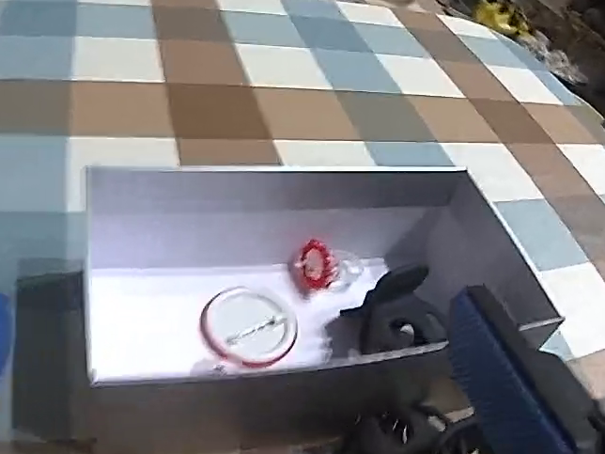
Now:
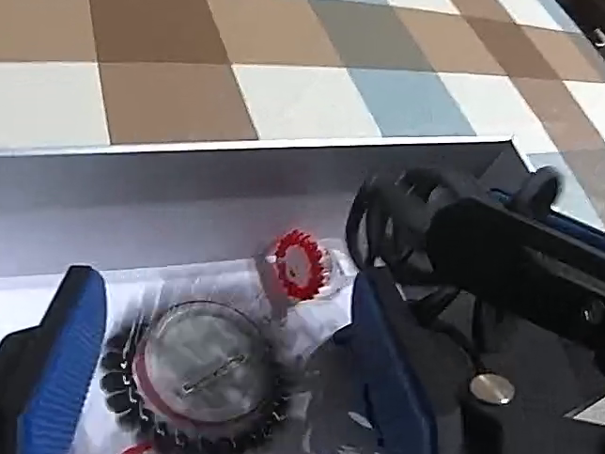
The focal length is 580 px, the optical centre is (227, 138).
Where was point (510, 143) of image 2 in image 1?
[466, 173]
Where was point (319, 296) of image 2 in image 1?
[333, 287]
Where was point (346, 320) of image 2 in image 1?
[353, 306]
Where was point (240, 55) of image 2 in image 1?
[280, 134]
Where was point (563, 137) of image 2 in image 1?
[550, 186]
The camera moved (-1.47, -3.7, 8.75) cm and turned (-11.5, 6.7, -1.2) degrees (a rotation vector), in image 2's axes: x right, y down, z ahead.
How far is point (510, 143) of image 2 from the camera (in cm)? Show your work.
Same point in image 1: (466, 173)
Lens distortion: too large to triangulate
Estimated depth ≈ 18.5 cm
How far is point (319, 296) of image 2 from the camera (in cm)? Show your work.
Same point in image 1: (333, 287)
Lens distortion: small
Corrected for the turn = (333, 287) rotated by (11.5, -6.7, 1.2) degrees = (260, 168)
Disparity in y = 168 - 296 = -128 px
Pixels from centre = 168 - 138 = 30 px
Depth = (focal length · move down - pixels from centre · move ahead) / disparity = (580 · (-3.7) - 30 · 8.75) / (-128) = (-2146 - 262.5) / (-128) = -2408.5 / (-128) = 18.8 cm
